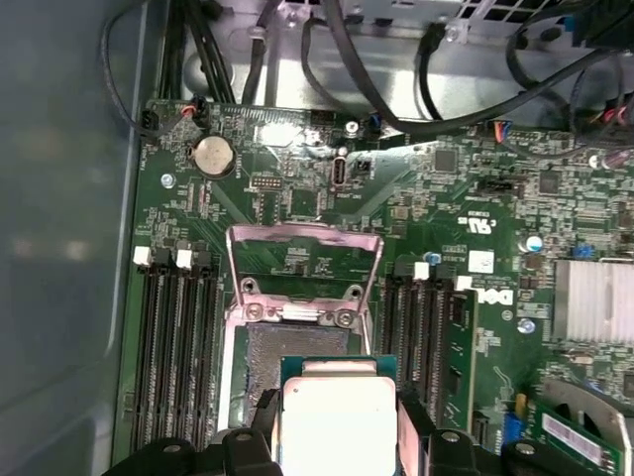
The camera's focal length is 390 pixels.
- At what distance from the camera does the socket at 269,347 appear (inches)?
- about 8 inches
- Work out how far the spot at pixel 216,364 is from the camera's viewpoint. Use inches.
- about 8 inches
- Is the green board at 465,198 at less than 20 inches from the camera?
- yes
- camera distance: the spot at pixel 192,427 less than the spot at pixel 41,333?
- no
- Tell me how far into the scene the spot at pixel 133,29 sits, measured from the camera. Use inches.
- about 8 inches
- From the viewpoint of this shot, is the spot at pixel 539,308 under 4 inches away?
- no
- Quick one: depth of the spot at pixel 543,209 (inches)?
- about 8 inches
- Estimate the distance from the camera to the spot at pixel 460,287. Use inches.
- about 7 inches
